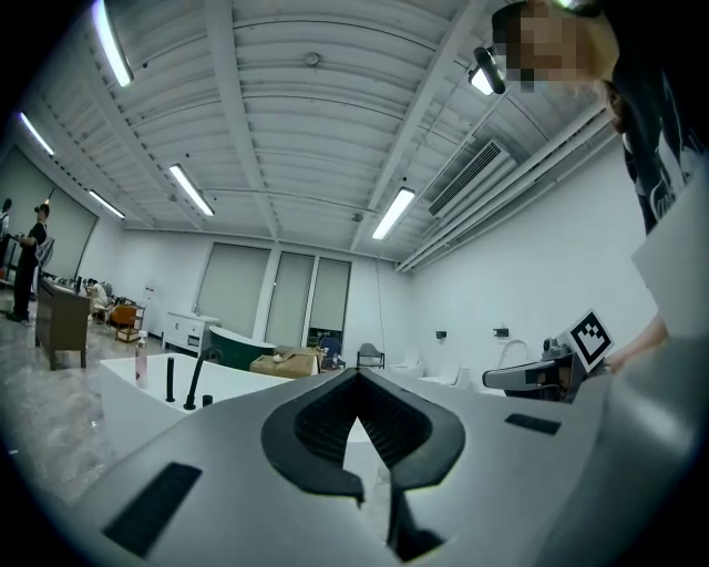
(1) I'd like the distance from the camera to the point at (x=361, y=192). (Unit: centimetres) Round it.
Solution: 233 centimetres
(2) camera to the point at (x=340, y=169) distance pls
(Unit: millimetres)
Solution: 1962 millimetres
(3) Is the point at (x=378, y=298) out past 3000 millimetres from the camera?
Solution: yes
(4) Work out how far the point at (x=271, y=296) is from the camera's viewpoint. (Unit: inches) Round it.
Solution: 136 inches
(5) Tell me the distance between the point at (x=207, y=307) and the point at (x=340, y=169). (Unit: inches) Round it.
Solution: 150 inches
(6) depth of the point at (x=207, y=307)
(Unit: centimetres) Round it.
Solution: 302 centimetres
